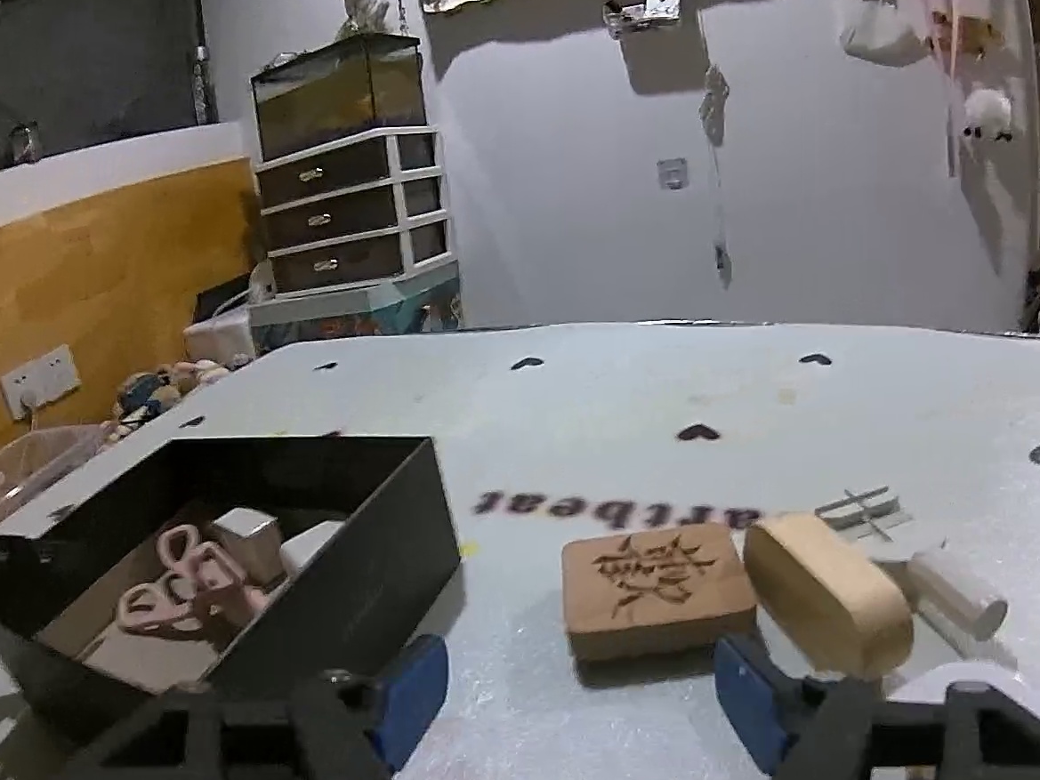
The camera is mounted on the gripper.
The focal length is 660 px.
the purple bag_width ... no purple bag visible
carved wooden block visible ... yes
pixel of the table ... 751,418
